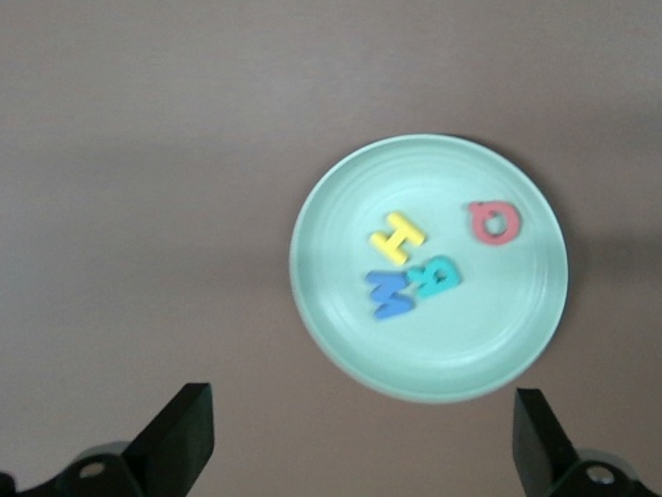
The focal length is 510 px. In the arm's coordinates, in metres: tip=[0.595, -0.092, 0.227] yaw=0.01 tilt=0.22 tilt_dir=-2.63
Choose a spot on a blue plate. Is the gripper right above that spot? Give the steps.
Blue plate: at (449, 340)
Going straight down, the gripper lands at: (440, 245)
Error right in the image ≈ 0.007 m
Error up in the image ≈ -0.075 m
Image right, in the arm's axes = (cos(yaw), sin(yaw)) = (cos(0.01), sin(0.01)) = (1.000, 0.010)
Image up, in the arm's axes = (-sin(yaw), cos(yaw)) = (-0.010, 1.000)
Move = error right * image right + error up * image up = 0.007 * (1.000, 0.010) + (-0.075) * (-0.010, 1.000) = (0.008, -0.075) m
New position = tip + move = (0.595, -0.092) + (0.008, -0.075) = (0.603, -0.167) m
Distance to move = sqrt(0.008^2 + (-0.075)^2) = 0.075 m
Lined up (within 0.02 m)? 0.075 >= 0.02, so no
